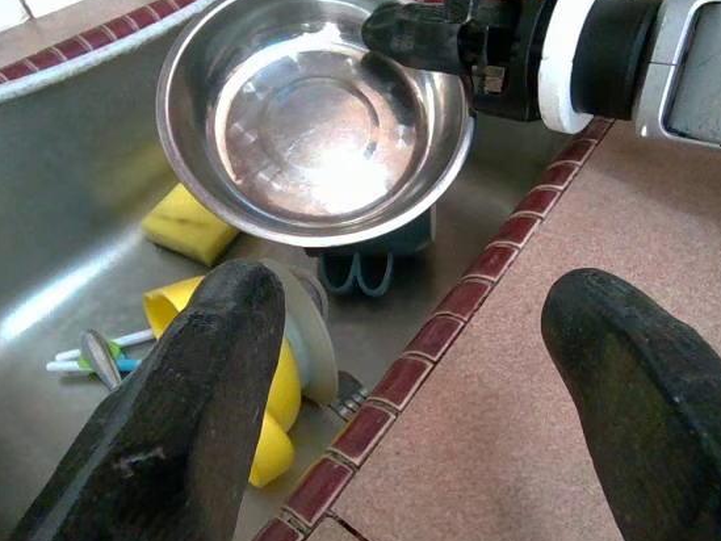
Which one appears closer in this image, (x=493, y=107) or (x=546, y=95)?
(x=546, y=95)

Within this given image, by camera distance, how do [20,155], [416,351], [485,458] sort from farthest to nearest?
[20,155] → [416,351] → [485,458]

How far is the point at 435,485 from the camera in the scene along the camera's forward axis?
0.449 ft

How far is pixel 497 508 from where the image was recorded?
0.13 m

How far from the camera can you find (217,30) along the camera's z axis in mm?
248

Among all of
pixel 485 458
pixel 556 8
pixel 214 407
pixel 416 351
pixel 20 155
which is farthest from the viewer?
pixel 20 155

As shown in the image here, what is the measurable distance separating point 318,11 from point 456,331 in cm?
18.2

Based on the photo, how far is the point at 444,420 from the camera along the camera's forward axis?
0.15 meters

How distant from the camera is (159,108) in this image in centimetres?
23.0

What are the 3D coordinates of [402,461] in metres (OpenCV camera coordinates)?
(0.011, 0.051, 0.142)

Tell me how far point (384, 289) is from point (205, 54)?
185mm

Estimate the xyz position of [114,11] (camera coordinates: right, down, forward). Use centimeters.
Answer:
(-18.4, -19.5, 39.5)

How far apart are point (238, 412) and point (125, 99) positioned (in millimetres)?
365

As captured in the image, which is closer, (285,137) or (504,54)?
(504,54)

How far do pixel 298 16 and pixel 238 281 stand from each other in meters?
0.21

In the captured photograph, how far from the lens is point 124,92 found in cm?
37.4

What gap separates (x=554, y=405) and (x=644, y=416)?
0.08m

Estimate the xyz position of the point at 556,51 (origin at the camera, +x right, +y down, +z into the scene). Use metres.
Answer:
(0.072, -0.081, 0.190)

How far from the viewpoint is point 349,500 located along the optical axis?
5.40 inches

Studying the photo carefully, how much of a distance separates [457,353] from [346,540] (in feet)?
0.20

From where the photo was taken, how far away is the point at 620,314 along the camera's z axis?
7.9cm

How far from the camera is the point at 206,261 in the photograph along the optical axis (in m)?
0.41
